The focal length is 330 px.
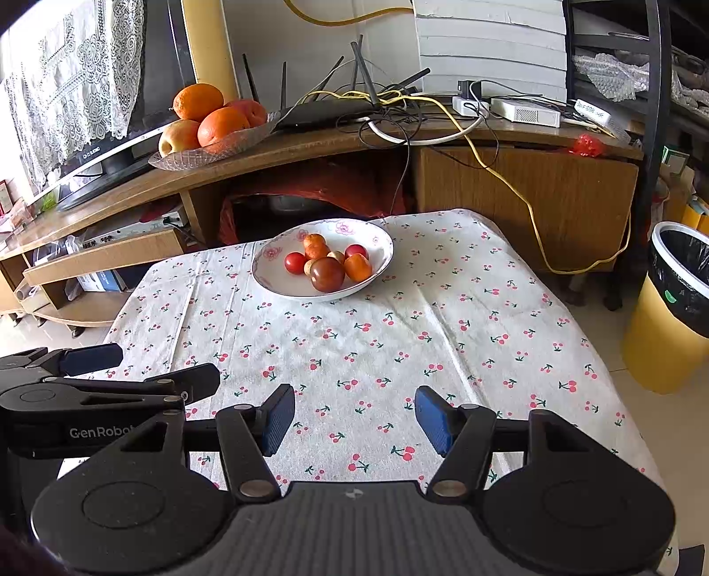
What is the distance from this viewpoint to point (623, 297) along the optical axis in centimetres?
61.0

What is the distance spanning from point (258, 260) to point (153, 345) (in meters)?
0.174

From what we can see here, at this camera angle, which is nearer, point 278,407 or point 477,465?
point 477,465

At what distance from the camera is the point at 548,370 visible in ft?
0.853

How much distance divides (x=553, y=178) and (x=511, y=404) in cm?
40.9

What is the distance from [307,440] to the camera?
0.829 ft

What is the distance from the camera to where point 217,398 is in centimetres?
28.8

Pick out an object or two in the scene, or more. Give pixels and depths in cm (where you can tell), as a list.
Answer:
- cherry-print tablecloth (377, 346): 32.2 cm
- yellow bin (673, 310)
- white floral bowl (380, 247): 41.7 cm
- dark tomato (326, 275): 36.3 cm
- red tomato (295, 263): 40.8 cm
- glass dish (212, 150)

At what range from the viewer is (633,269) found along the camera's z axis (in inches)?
21.75

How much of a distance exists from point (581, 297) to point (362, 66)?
0.713 m

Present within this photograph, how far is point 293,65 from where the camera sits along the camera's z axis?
0.630 m

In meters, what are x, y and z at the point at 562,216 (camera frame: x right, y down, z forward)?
(0.364, -0.169, 0.482)

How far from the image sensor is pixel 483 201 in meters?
0.492

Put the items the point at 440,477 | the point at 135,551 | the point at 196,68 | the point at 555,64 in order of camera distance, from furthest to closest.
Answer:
the point at 555,64 > the point at 196,68 > the point at 440,477 > the point at 135,551

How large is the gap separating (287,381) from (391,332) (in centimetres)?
11.5

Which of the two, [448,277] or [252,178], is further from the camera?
[252,178]

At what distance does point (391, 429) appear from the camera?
252mm

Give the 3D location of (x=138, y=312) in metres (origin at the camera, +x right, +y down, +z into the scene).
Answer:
(-0.314, 0.000, 0.398)
